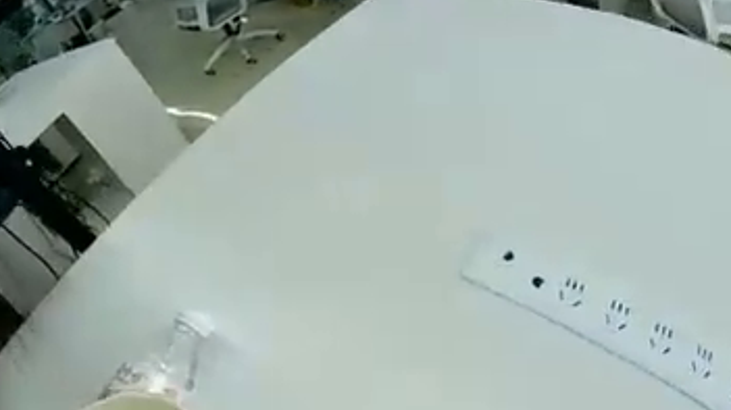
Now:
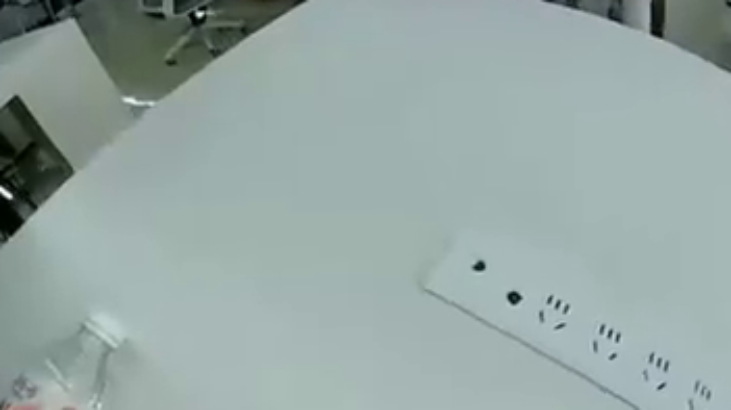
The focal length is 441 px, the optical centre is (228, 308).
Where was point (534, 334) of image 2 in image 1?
[555, 310]
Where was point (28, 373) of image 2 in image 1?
[130, 362]
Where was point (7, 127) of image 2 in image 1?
[53, 144]
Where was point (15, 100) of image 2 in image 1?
[62, 119]
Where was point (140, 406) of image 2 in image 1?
[229, 388]
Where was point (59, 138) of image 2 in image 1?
[106, 151]
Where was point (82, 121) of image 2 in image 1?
[129, 135]
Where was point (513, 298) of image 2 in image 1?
[537, 282]
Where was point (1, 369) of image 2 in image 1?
[94, 365]
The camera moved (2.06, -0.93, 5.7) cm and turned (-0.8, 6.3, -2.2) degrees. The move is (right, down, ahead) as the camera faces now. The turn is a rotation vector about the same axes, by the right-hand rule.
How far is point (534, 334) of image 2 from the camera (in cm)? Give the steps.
Match in image 1: (555, 310)
Lens distortion: too large to triangulate
Estimated depth ~ 22.2 cm
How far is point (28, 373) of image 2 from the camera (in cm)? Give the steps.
Match in image 1: (130, 362)
Lens distortion: too large to triangulate
Estimated depth ~ 28.3 cm
